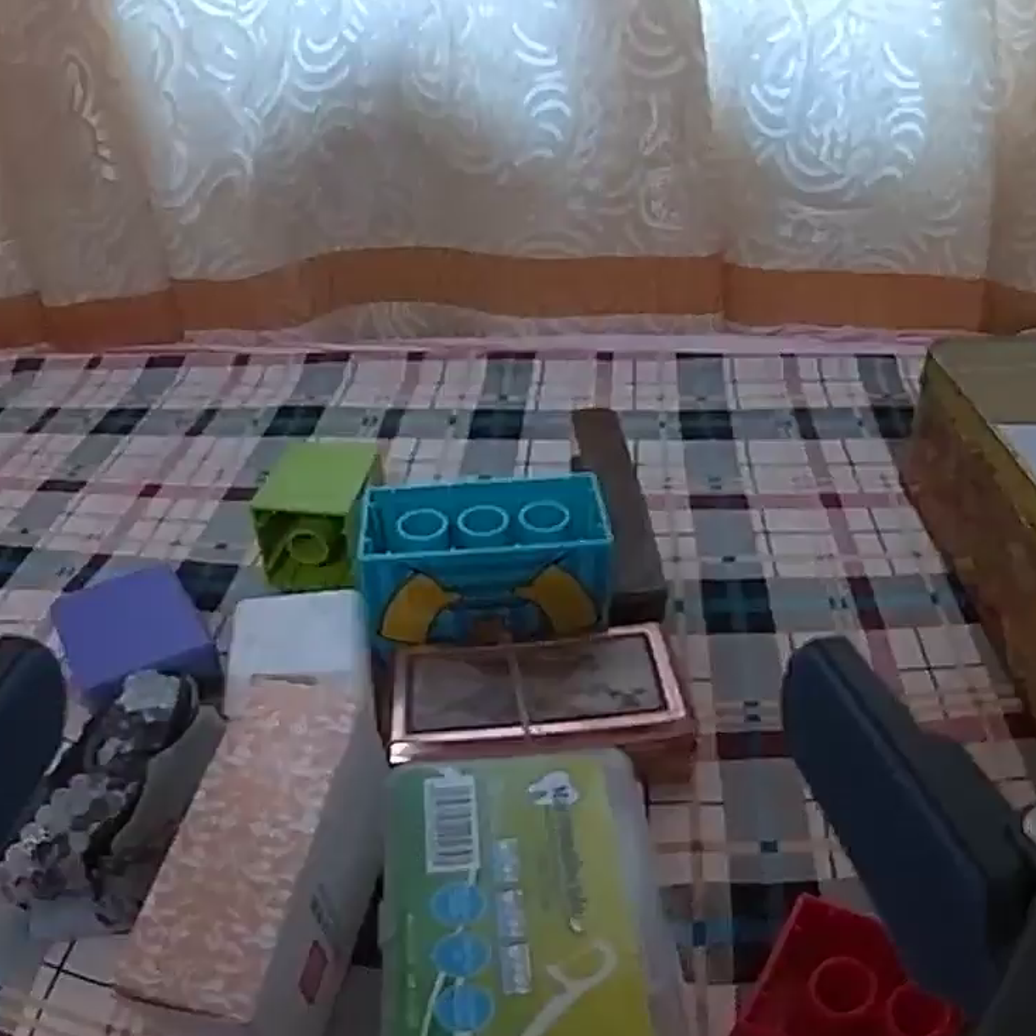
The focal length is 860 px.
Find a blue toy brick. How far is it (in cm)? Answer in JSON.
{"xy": [486, 553], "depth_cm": 20.8}
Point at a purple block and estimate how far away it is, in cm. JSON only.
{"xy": [134, 634], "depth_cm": 21.8}
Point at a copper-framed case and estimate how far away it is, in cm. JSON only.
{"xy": [535, 696], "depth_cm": 19.4}
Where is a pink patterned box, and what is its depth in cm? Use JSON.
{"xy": [257, 860], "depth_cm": 13.3}
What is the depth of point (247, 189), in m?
0.41
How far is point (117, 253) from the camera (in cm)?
42.3
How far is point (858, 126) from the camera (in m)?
0.34
